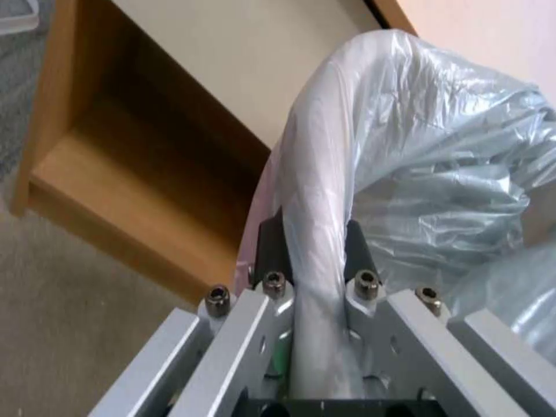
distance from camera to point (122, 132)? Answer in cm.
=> roughly 47.4 cm
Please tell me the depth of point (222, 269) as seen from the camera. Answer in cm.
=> roughly 48.2 cm
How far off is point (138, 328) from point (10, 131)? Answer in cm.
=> roughly 30.1 cm
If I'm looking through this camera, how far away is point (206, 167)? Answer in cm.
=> roughly 58.2 cm
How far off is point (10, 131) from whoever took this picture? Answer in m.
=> roughly 0.427 m
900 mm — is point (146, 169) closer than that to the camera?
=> yes
